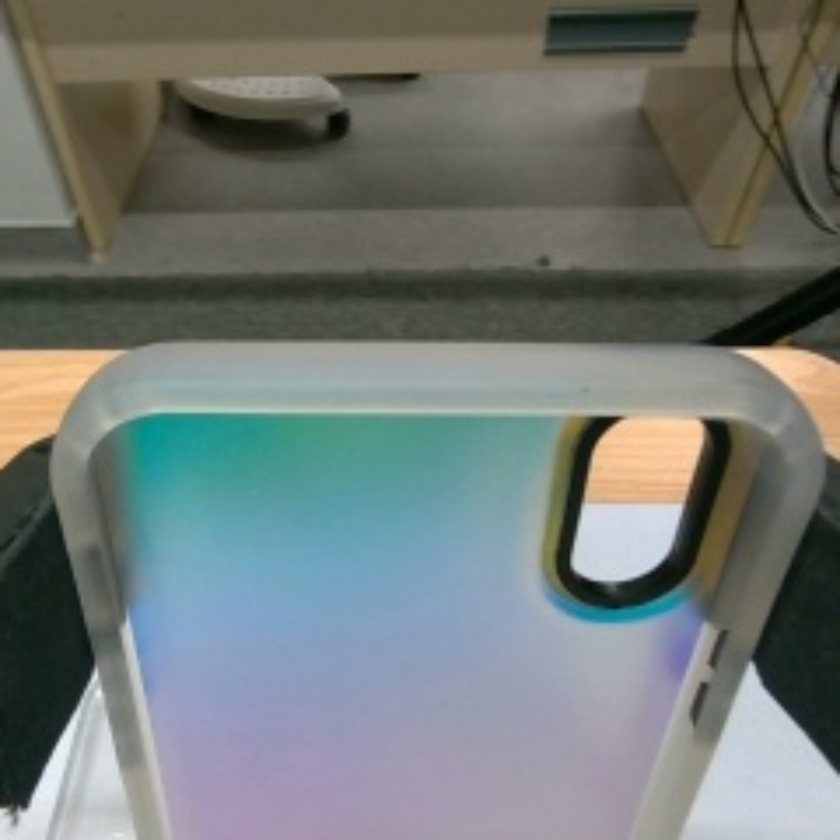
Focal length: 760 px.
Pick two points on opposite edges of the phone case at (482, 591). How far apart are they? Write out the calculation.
True span ≈ 6.5 cm
Opposite edges: (82, 591), (775, 591)
Span in the image = 775 - 82 = 693 px
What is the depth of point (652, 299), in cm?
132.0
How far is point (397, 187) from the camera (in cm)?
158.2
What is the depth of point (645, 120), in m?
1.742
